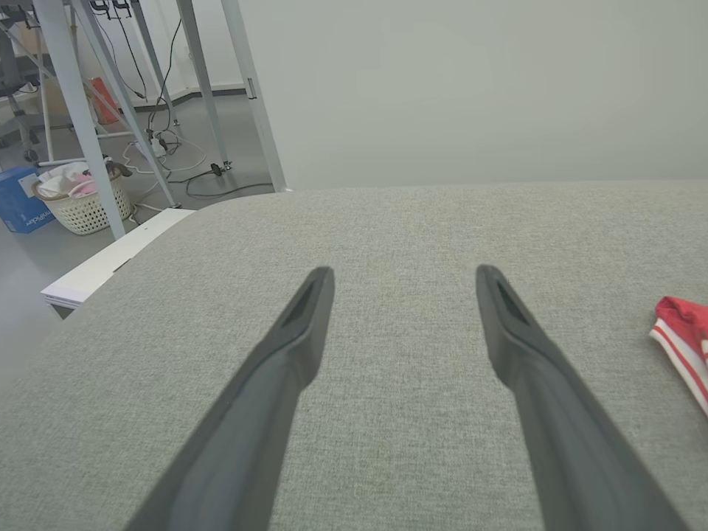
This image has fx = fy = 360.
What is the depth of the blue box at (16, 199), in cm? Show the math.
True size ≈ 22.9 cm
Edges: (5, 171), (30, 232)
Apparent size = √((30 - 5)² + (232 - 171)²) = 66 px
Distance from the camera = focal length · true size / apparent size = 360 · 22.9 / 66 = 124.9 cm
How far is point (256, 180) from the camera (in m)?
1.471
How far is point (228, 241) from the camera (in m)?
0.372
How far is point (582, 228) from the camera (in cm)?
32.2
